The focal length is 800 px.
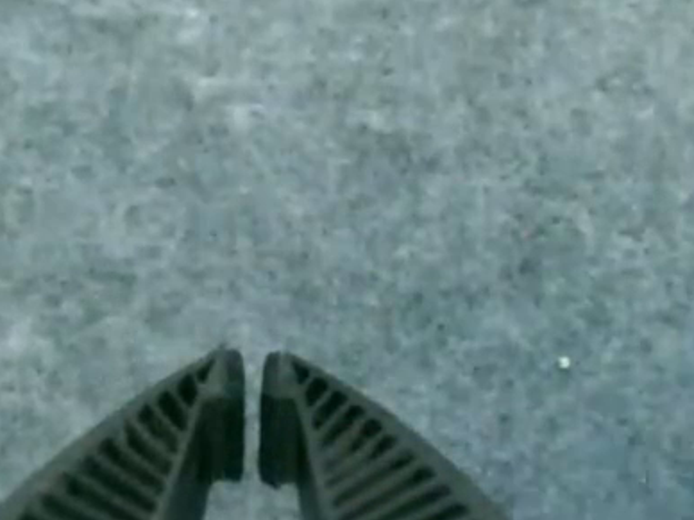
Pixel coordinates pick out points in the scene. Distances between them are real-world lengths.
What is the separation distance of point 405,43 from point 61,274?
71mm

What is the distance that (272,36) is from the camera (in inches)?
5.46

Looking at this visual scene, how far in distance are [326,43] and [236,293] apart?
4.6cm

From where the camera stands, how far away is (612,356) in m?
0.142

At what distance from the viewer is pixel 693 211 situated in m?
0.146

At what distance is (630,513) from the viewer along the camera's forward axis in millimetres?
140

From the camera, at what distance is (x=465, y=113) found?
142 mm

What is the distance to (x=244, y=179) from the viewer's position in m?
0.136

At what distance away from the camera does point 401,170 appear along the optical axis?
0.140 m

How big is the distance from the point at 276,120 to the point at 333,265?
0.088 ft

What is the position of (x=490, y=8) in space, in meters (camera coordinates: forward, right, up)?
(0.144, 0.026, 0.045)

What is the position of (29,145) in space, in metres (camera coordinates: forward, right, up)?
(0.132, -0.053, 0.019)

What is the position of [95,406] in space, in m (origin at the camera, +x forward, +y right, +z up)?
(0.130, -0.041, -0.024)

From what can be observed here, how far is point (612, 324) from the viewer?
14.2cm

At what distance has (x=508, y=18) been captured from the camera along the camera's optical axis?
0.145 meters

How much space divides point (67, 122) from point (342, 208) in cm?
4.9

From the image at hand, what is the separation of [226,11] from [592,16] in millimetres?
66
